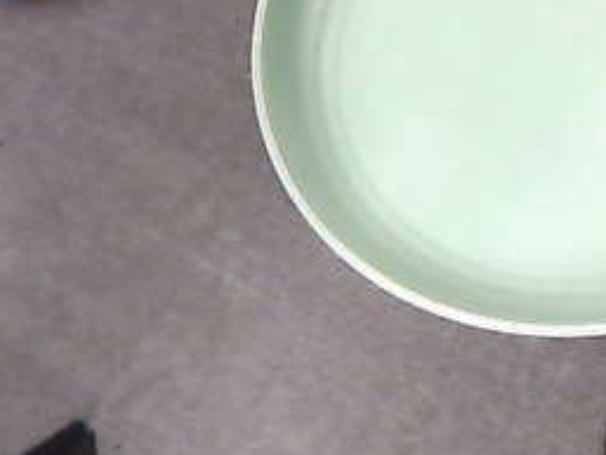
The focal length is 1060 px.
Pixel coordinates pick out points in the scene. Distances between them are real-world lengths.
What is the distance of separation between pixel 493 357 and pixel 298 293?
0.067 m

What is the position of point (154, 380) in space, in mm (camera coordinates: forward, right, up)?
(349, -48, -50)

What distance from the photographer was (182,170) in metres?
0.370

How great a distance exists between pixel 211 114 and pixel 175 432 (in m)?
0.110

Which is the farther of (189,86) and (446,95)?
(189,86)

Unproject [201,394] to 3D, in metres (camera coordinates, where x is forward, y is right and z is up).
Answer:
(0.342, -0.032, -0.053)

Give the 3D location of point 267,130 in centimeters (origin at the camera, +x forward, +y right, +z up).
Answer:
(33.6, -1.1, 3.1)

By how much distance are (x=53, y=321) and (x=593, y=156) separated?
188 mm

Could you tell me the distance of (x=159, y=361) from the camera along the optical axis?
35.1 centimetres

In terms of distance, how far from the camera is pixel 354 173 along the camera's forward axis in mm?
340

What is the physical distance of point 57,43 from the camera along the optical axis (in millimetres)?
406

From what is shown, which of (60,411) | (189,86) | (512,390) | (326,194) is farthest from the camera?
(189,86)

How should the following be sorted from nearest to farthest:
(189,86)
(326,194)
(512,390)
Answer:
(512,390)
(326,194)
(189,86)

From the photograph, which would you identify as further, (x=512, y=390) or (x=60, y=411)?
(x=60, y=411)

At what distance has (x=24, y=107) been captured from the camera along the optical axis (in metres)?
0.401

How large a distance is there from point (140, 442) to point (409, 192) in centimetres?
11.7

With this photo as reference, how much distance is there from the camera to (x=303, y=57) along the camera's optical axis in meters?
0.354

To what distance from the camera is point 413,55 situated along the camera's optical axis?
0.350m

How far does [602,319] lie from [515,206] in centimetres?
4.8

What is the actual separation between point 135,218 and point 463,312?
5.01 inches

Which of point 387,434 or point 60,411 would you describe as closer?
point 387,434

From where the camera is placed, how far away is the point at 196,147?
372 mm

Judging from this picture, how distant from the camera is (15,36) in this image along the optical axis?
0.415 meters
